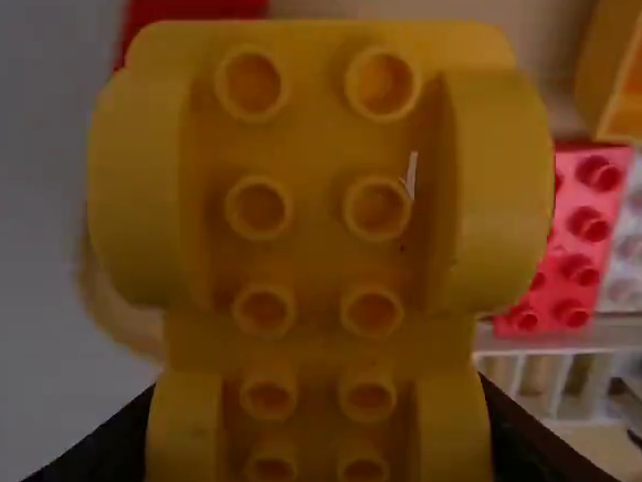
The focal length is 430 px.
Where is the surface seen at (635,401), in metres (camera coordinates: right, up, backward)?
(0.108, -0.055, -0.147)

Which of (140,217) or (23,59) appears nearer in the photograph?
(140,217)

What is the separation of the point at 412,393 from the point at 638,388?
123 millimetres

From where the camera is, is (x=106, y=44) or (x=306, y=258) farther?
(x=106, y=44)

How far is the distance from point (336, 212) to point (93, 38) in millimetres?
102

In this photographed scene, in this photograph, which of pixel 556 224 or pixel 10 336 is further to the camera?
pixel 10 336

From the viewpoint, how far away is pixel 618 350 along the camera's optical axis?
0.14m

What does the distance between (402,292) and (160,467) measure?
47 mm

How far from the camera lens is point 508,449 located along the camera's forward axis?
0.220 ft

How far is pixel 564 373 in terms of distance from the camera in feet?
0.52

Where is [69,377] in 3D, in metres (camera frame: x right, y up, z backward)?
(-0.105, -0.057, -0.178)

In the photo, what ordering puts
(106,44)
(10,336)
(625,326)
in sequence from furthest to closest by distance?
(10,336) > (625,326) > (106,44)

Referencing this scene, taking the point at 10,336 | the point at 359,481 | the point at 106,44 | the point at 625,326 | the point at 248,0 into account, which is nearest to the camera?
the point at 359,481

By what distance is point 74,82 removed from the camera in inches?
4.86

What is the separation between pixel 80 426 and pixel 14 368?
0.04 m

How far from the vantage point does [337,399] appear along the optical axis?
0.235 ft

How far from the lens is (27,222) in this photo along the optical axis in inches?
5.70

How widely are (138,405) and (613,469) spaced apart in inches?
8.36

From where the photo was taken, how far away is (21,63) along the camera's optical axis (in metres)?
0.12

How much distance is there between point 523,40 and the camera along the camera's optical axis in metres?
0.11

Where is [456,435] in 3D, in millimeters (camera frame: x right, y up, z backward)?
(21, -30, -67)

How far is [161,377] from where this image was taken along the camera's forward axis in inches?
2.82
